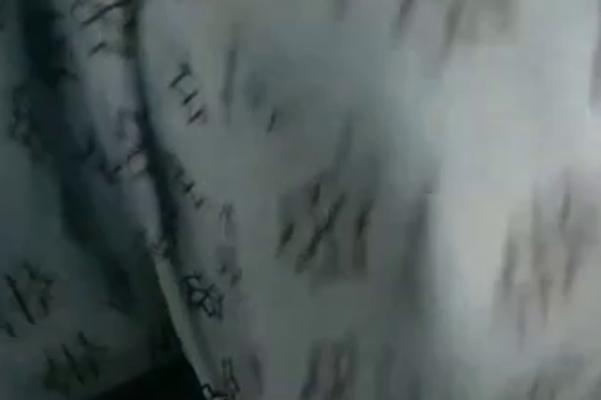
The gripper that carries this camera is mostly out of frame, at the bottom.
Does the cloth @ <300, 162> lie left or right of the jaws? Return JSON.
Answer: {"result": "left"}
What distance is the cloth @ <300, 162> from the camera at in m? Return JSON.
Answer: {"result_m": 0.068}
